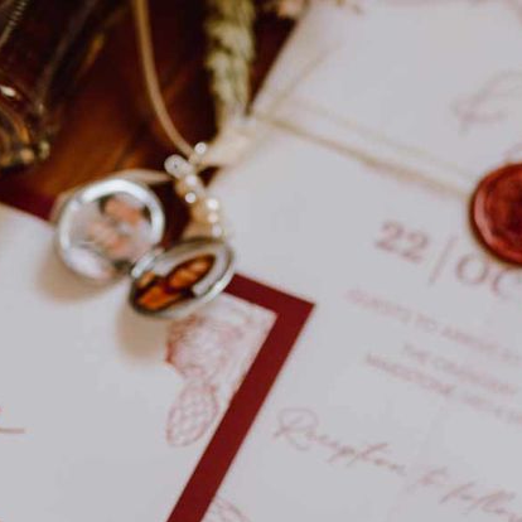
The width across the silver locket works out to four centimetres.
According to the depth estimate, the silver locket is thirty-seven centimetres from the camera.
